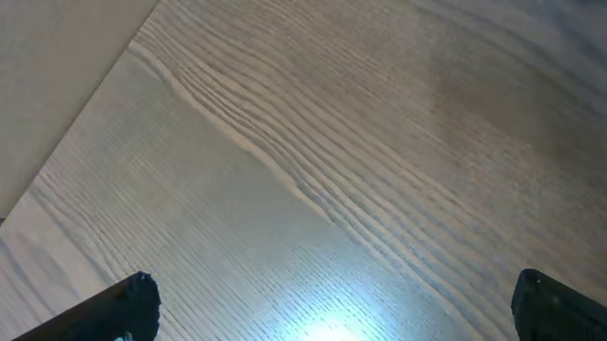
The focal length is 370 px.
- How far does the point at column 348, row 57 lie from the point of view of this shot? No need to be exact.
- 0.34 m
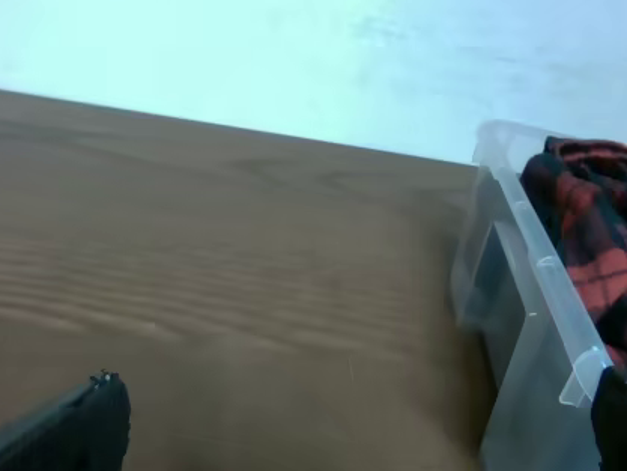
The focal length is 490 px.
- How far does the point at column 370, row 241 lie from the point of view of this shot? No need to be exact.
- 0.44 m
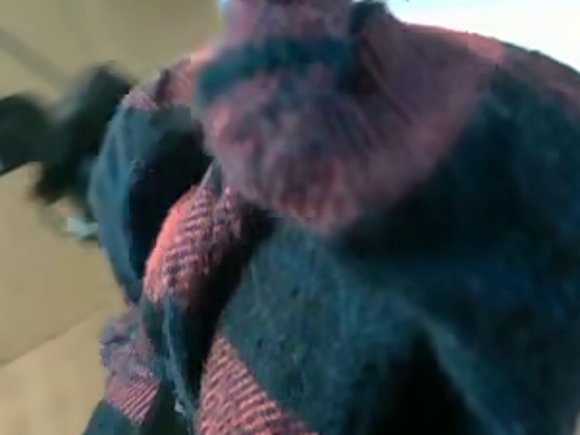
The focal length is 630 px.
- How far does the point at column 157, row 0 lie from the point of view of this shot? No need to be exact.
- 0.99 m
